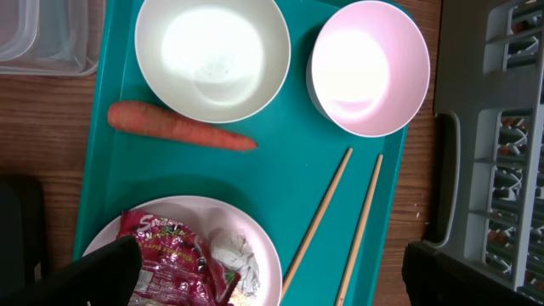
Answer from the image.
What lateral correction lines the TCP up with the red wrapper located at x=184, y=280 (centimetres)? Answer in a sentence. The lateral offset of the red wrapper located at x=184, y=280 from the gripper fingertips is 7.9 cm to the left.
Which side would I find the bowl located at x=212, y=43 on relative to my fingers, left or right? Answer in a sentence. In this image, the bowl located at x=212, y=43 sits on the gripper's left.
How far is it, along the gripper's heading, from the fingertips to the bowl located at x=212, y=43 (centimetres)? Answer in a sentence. Depth-wise, along the approach, the bowl located at x=212, y=43 lies in front of the fingers by 19.5 cm.
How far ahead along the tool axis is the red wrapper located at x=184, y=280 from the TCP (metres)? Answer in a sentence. The approach depth from the fingertips to the red wrapper located at x=184, y=280 is about 0.099 m.
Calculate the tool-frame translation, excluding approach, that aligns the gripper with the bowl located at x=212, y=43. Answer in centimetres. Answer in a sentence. Move the gripper 5.4 cm to the left and 5.2 cm up.
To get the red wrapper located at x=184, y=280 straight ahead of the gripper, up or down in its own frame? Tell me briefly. You'd move down.
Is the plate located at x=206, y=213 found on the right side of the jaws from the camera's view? no
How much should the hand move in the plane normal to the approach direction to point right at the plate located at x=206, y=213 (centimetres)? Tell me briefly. Move 6.1 cm to the left and 9.2 cm down.
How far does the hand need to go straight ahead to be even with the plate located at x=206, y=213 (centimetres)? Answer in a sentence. The forward distance from the fingertips along the approach axis to the plate located at x=206, y=213 is 13.6 cm.
